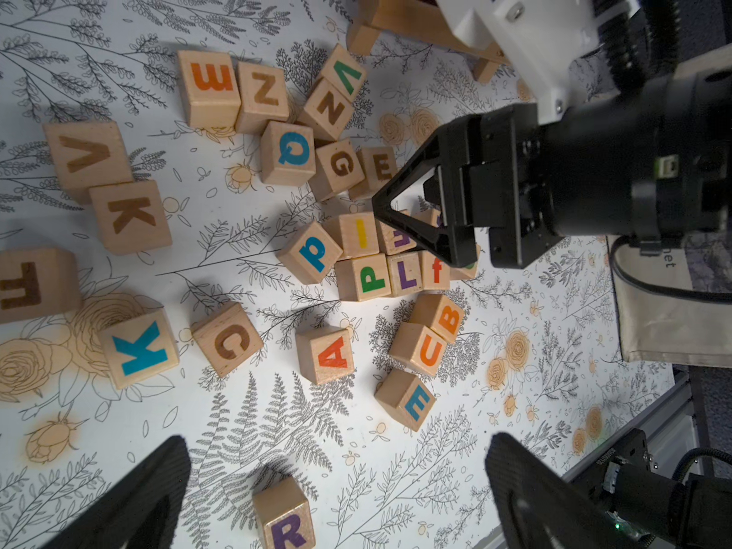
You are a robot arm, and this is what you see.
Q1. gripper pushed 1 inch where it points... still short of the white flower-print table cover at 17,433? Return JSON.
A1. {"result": true}

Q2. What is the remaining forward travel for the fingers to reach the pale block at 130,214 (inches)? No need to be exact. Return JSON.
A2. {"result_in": 4}

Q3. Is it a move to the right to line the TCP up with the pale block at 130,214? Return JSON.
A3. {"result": false}

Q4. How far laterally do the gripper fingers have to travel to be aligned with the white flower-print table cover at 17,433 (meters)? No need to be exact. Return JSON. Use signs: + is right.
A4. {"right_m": -0.16}

